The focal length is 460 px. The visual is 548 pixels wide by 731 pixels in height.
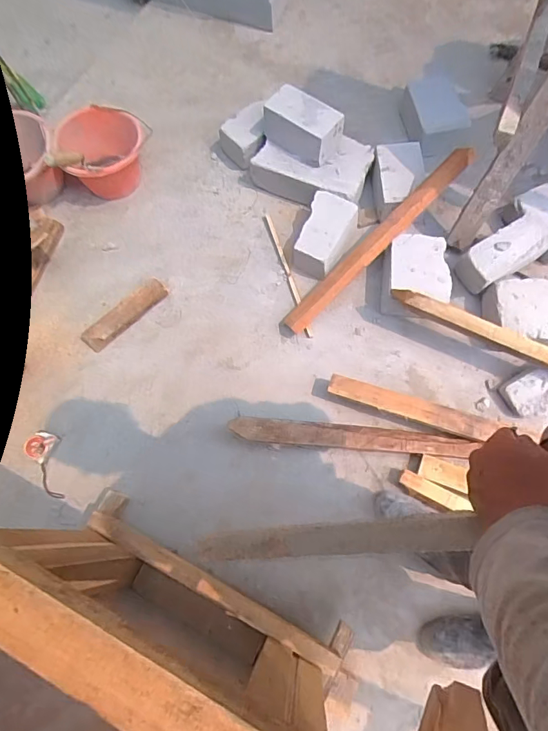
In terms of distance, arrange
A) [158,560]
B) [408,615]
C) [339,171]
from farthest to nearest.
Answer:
[339,171] → [408,615] → [158,560]

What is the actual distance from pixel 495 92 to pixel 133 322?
4.545 ft

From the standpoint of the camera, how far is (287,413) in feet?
3.925

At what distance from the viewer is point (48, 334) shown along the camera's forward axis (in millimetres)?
1291

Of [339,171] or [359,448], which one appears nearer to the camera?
[359,448]

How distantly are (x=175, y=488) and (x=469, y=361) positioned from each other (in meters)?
0.833

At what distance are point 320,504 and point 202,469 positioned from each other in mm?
301

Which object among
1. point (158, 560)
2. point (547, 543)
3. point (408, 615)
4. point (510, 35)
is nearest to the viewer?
point (547, 543)

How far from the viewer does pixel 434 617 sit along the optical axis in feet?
3.391

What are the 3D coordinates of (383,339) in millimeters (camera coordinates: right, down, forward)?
(296, -71, 1247)

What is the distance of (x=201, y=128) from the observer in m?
1.571

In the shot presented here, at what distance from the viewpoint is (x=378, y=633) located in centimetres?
101.2

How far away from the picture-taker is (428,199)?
1239mm

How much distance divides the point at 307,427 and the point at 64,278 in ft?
2.786

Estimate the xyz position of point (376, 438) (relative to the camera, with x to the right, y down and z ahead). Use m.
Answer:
(0.243, 0.172, 1.093)

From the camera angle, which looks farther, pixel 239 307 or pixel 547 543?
pixel 239 307

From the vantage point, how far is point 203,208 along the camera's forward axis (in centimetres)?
142.0

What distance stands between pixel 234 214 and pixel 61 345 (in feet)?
2.079

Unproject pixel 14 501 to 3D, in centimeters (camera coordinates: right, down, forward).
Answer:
(-64.7, 34.0, 114.7)

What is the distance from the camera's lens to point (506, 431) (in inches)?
18.09

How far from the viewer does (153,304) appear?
4.279ft

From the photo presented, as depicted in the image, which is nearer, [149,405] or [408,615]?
[408,615]

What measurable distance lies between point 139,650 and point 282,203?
127.1 cm
